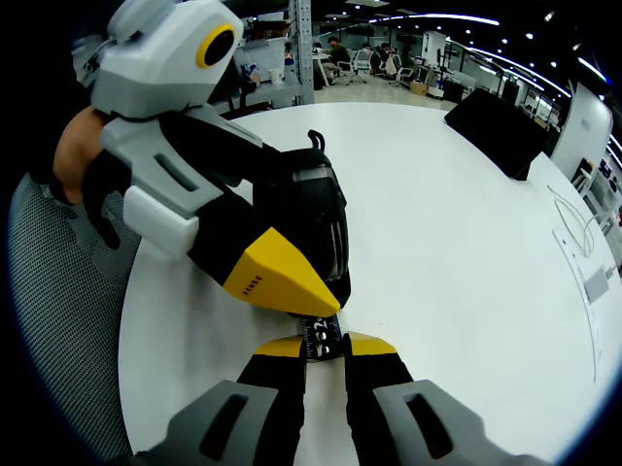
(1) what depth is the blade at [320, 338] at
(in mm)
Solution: ~107 millimetres.
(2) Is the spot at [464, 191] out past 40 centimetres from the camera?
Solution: No.
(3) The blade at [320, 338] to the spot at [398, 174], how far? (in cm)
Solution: ~20.2 centimetres.
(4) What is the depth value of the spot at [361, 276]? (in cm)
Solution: ~15.0 centimetres.
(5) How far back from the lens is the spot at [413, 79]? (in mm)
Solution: ~3177 millimetres.
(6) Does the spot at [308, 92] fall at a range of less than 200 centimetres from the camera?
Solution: Yes.
